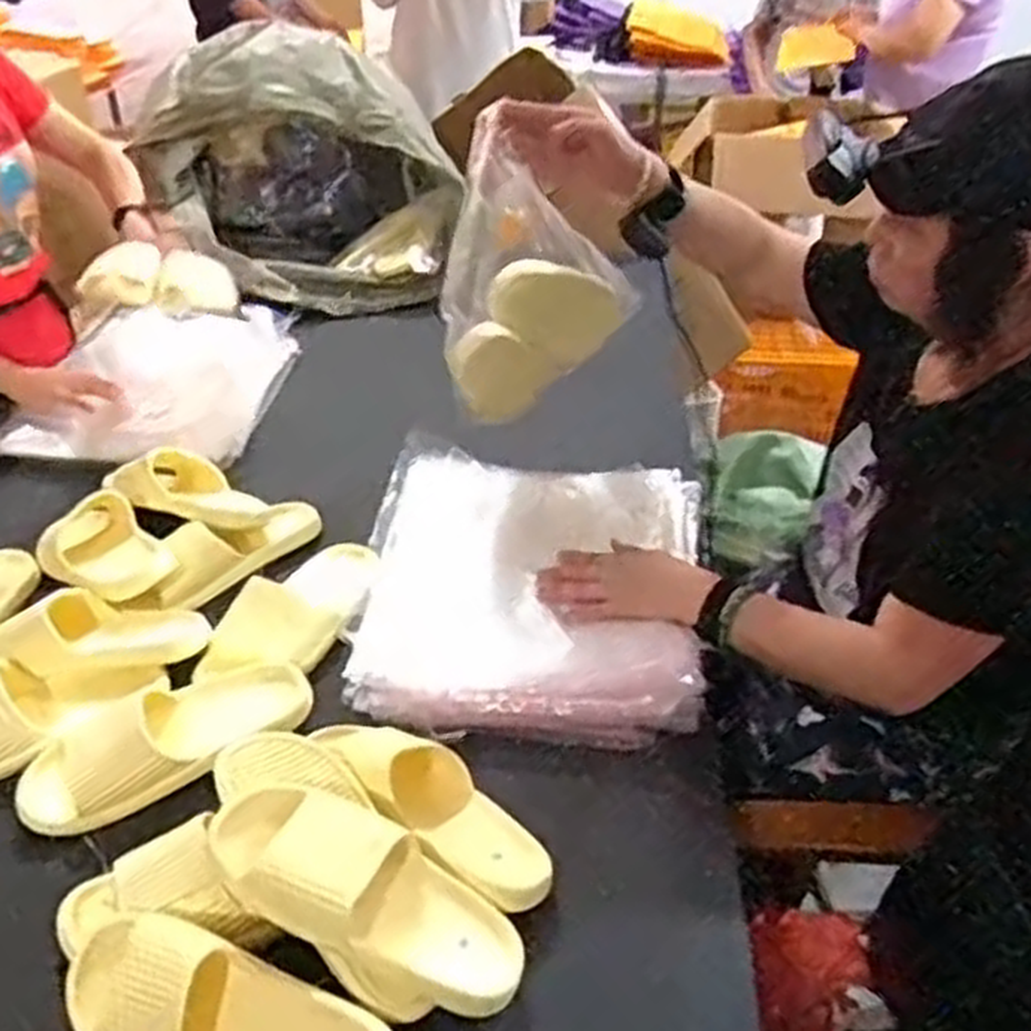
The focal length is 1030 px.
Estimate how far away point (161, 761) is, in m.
0.904
